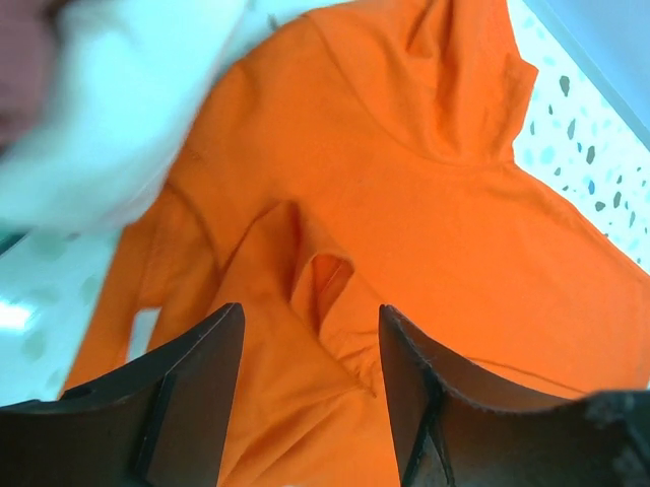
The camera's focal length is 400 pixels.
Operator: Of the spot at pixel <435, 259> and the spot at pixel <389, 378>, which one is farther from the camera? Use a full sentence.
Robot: Comparing how far the spot at pixel <389, 378> and the spot at pixel <435, 259> are from the camera, the farther is the spot at pixel <435, 259>.
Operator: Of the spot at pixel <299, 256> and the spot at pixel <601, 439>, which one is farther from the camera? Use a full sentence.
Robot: Comparing how far the spot at pixel <601, 439> and the spot at pixel <299, 256> are from the camera, the farther is the spot at pixel <299, 256>.
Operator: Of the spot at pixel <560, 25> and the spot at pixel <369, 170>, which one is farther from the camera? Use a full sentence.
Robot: Comparing how far the spot at pixel <369, 170> and the spot at pixel <560, 25> are from the camera, the farther is the spot at pixel <560, 25>.
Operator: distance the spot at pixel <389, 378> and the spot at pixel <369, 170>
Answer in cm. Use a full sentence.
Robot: A string stretched from the spot at pixel <389, 378> to the spot at pixel <369, 170> would measure 17.5 cm.
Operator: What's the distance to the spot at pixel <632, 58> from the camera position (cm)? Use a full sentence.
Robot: The distance between the lens and the spot at pixel <632, 58> is 35.3 cm.
